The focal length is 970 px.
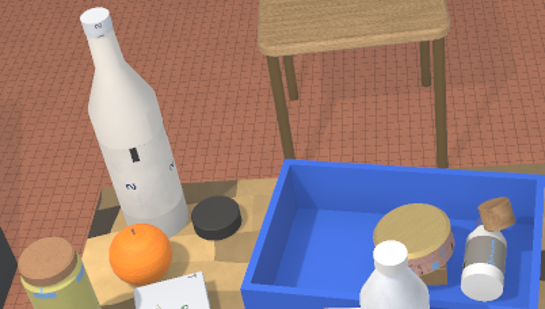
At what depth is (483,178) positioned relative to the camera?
1.071 meters

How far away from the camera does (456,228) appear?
1.115 meters

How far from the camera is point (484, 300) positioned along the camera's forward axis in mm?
1028

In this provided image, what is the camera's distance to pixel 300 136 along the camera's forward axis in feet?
8.660

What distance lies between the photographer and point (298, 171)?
3.722ft

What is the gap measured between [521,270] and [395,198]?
168mm

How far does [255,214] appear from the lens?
1.183 m

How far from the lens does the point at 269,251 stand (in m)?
1.064

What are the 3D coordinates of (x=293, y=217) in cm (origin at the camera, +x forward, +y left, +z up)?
(116.0, -2.5, -7.6)

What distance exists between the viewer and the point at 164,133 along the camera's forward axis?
1.105 m

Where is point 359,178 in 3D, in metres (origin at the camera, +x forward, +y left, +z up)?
(1.118, -0.102, -0.028)
